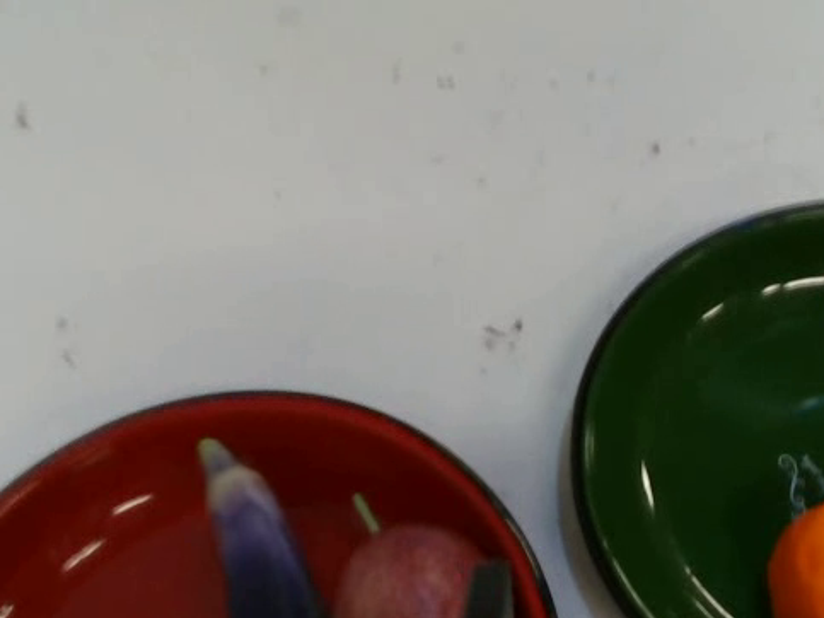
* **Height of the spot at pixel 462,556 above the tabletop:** 4.4 cm
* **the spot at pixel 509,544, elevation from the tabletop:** 3.4 cm
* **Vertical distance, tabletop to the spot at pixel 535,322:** 0.0 cm
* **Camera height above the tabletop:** 37.8 cm
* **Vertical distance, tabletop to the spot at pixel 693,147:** 0.0 cm
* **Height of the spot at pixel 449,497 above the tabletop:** 2.8 cm
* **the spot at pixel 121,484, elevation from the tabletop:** 1.8 cm
